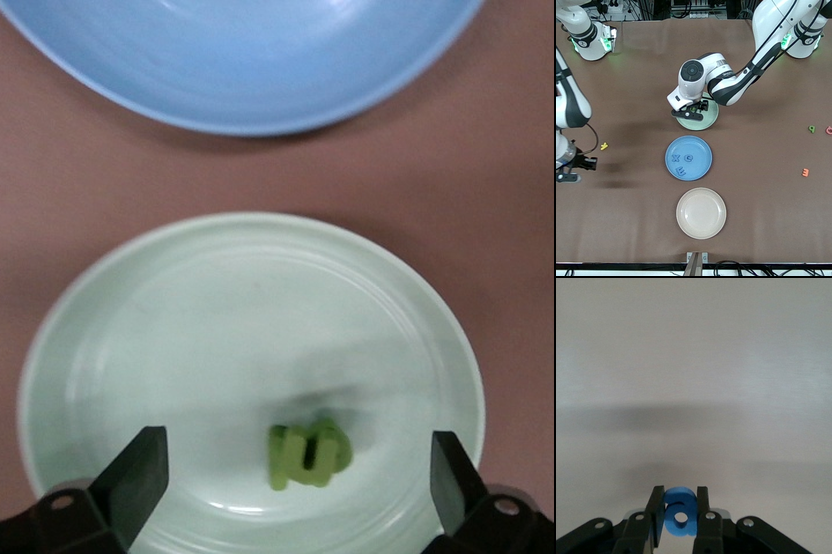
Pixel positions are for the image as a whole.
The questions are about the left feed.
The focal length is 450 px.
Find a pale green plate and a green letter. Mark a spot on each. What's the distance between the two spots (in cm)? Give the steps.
Pale green plate: at (185, 335), depth ≈ 19.9 cm
Green letter: at (308, 453), depth ≈ 20.3 cm
Difference in the image plane ≈ 7.7 cm
Depth difference = 20.3 − 19.9 = 0.4 cm
Straight-line distance = √(difference in the image plane² + depth difference²) = √(7.7² + 0.4²) = 7.7 cm
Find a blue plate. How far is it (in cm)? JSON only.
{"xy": [243, 71], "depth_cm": 16.5}
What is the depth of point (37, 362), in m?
0.181
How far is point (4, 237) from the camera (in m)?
0.187
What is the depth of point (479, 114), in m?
0.185
